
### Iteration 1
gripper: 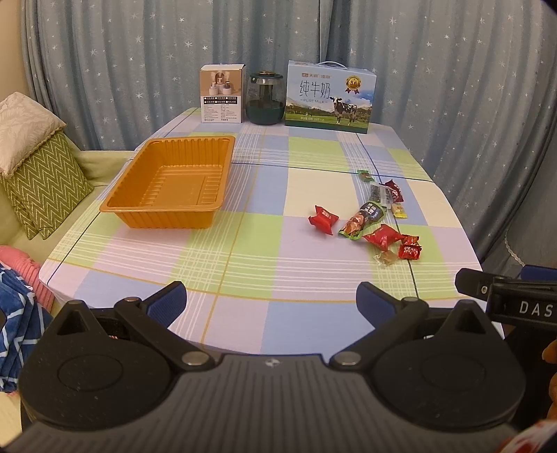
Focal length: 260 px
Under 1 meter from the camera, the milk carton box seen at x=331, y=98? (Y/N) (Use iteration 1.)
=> Y

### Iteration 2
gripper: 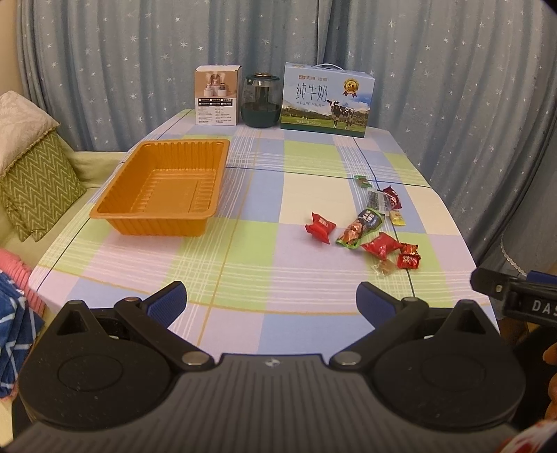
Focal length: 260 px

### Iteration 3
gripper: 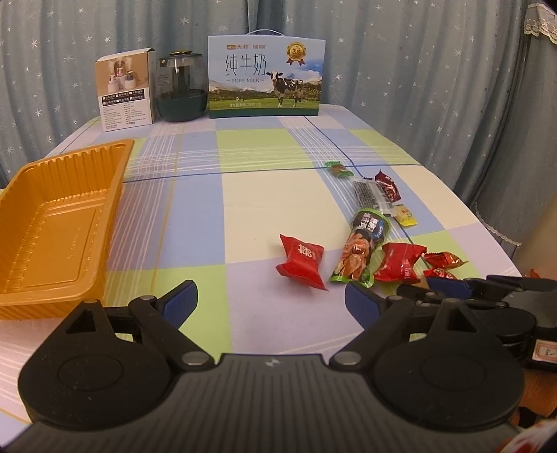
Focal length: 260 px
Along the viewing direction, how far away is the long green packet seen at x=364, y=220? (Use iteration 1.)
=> Around 0.425 meters.
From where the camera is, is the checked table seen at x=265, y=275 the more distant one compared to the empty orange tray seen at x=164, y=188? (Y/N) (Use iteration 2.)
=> N
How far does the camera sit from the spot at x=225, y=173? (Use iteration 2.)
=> Maybe 0.558 meters.
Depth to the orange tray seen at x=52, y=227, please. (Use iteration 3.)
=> Roughly 0.261 meters.
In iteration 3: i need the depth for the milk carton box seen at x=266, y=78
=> Close to 0.533 meters.
